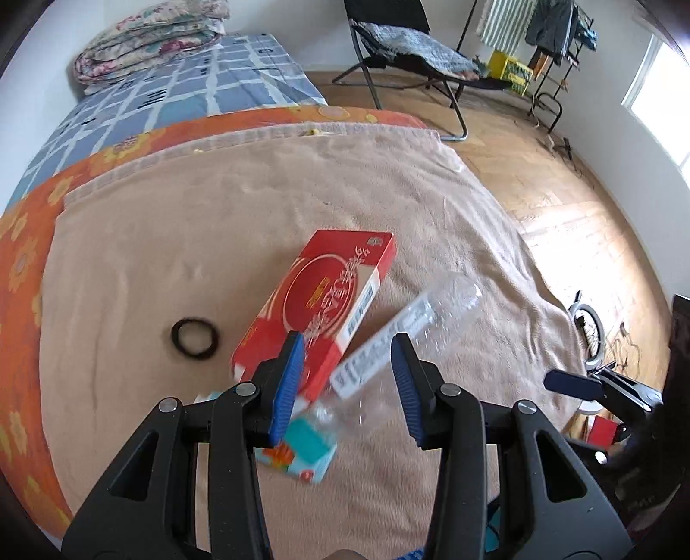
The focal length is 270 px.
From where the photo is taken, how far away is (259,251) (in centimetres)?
23.9

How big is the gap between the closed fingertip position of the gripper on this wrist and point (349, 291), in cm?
4.7

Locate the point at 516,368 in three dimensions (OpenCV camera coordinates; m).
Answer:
(0.184, 0.104, 0.229)

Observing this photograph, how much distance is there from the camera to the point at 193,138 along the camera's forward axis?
33.5 centimetres

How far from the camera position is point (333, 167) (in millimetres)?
316

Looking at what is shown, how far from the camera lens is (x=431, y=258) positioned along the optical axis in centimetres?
27.5

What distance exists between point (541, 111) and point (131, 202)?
3153 millimetres

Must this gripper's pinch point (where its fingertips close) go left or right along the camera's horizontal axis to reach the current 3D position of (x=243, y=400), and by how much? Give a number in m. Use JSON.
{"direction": "left", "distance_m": 0.030}

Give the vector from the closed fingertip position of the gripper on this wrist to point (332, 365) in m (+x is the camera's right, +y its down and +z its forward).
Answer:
(-0.008, 0.022, 0.022)

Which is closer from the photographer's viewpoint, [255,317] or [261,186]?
[255,317]

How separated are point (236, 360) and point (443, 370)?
0.173 metres

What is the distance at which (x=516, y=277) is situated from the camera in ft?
0.963

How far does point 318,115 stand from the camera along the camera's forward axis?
1.399 feet

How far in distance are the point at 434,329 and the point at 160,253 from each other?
0.275m

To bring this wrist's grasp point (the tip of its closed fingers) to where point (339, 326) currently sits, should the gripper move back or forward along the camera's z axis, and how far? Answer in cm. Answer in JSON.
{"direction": "forward", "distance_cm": 2.4}

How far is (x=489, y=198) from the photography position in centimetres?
37.1

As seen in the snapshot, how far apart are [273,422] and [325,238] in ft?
0.571

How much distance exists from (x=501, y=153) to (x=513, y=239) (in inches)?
48.25

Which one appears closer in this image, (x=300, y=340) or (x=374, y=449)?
(x=300, y=340)

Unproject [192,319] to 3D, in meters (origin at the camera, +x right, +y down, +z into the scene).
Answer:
(-0.128, 0.040, 0.193)

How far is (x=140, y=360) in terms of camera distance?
16.5 centimetres

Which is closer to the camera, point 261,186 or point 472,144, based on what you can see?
point 261,186

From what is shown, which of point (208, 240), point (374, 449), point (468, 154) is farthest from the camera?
point (468, 154)

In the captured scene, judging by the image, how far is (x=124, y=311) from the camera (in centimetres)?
18.0

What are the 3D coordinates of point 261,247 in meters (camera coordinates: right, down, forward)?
(-0.079, -0.023, 0.242)

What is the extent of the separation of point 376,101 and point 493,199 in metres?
0.844

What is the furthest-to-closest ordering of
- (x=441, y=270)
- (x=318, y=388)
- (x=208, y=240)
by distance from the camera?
1. (x=441, y=270)
2. (x=208, y=240)
3. (x=318, y=388)
